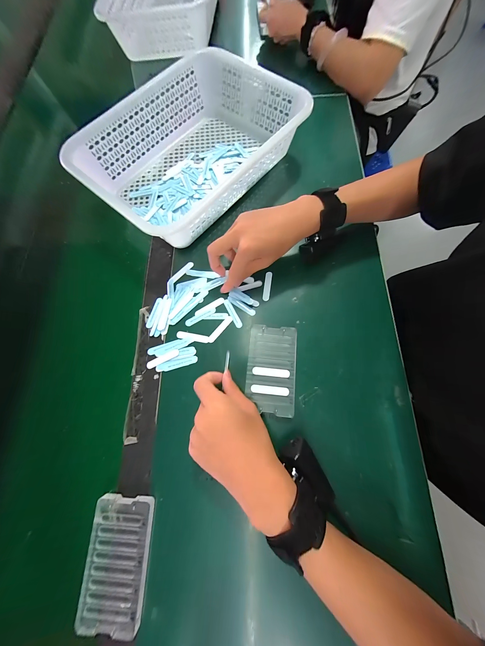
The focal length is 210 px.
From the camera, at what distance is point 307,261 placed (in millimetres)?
347

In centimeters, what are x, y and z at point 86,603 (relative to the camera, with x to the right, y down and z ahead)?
(-17.2, 30.9, 23.0)

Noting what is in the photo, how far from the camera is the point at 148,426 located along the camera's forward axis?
289mm

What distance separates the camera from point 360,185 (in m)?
0.291

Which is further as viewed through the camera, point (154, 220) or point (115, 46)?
point (115, 46)

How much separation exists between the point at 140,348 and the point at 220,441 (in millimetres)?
189

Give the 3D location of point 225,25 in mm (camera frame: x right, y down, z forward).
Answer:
(-52, -898, 630)

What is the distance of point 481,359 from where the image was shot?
0.737 ft

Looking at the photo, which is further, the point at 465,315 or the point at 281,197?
the point at 281,197

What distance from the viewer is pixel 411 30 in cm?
39.2

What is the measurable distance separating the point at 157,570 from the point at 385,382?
1.210 ft

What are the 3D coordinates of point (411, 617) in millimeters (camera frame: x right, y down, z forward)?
(138, 240, 171)

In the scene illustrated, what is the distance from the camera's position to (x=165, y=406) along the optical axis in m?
0.296

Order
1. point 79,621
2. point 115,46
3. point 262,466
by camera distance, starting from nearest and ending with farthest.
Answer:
point 262,466 < point 79,621 < point 115,46

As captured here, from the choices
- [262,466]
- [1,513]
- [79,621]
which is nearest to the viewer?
[262,466]

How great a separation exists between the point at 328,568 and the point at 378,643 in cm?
5.8

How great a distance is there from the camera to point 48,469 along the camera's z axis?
44.6cm

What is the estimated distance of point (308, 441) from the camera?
0.902ft

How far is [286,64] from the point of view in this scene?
1.653 feet

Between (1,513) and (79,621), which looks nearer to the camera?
(79,621)

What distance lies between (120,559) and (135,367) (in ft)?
0.715

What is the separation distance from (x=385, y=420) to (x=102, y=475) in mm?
595

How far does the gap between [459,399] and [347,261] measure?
222 mm
